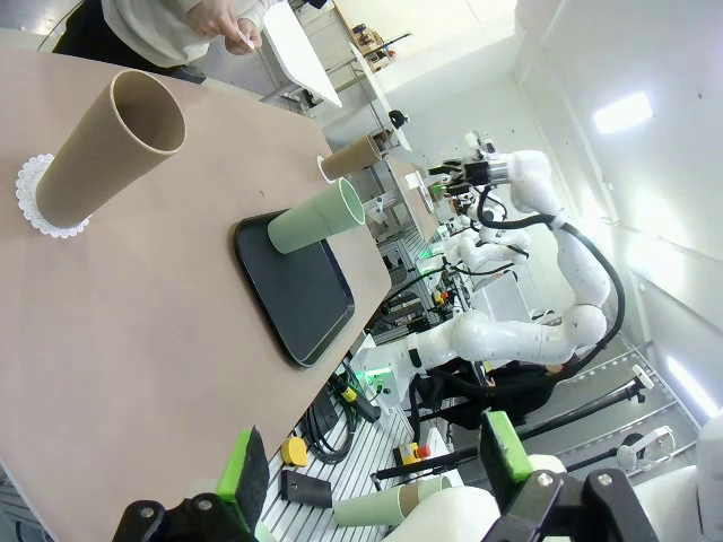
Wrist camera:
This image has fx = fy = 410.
**Question:** How far away from the viewer does the surface at 688,287 sit?
A. 269 cm B. 444 cm C. 163 cm D. 99 cm
**Answer:** A

**Question:** Determine the additional camera distance of the surface at 366,68 over the surface at 157,329.
A. 588 cm B. 305 cm
**Answer:** B

**Question:** Is it the surface at 43,299 or the surface at 372,27 that's farther from the camera?
A. the surface at 43,299 B. the surface at 372,27
**Answer:** B

**Question:** what is distance of the surface at 617,253 to the camera
A. 403 cm B. 221 cm
**Answer:** A

**Question:** how far between the surface at 372,27 and the surface at 43,299
A. 145 cm B. 499 cm C. 269 cm
**Answer:** B

